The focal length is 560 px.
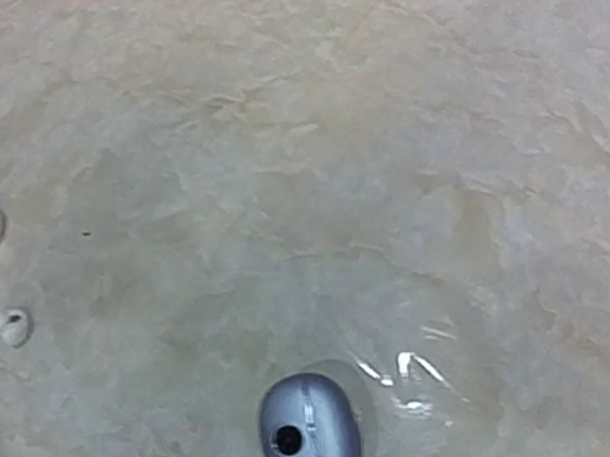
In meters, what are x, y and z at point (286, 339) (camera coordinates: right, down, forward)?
(-0.010, 0.060, 0.296)

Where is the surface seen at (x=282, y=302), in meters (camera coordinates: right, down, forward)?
(-0.012, 0.040, 0.304)

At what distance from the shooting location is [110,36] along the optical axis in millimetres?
418

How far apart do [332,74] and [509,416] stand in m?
0.233

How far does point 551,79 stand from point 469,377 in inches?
7.65

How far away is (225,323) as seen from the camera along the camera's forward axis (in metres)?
0.305

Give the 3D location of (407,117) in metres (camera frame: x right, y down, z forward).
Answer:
(0.063, -0.068, 0.334)

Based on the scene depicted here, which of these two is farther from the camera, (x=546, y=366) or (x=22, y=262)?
(x=22, y=262)

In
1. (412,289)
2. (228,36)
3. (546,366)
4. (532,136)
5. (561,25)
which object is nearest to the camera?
(546,366)

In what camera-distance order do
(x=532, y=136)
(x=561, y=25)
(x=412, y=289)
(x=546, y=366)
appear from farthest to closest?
1. (x=561, y=25)
2. (x=532, y=136)
3. (x=412, y=289)
4. (x=546, y=366)

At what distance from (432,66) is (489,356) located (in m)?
0.184

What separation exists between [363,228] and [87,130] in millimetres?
214

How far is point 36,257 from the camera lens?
0.349m

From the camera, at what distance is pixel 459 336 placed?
279 millimetres

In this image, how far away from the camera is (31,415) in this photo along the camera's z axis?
305 mm

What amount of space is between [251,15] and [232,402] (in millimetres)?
272

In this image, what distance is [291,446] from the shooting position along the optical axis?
0.247m

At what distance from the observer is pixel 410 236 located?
0.305 meters

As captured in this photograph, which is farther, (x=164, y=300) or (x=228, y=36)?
(x=228, y=36)

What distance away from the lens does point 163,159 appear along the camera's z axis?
357 millimetres

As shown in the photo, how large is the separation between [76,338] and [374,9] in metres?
0.298

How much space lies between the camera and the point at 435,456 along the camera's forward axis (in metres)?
0.257

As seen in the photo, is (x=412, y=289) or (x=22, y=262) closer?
(x=412, y=289)
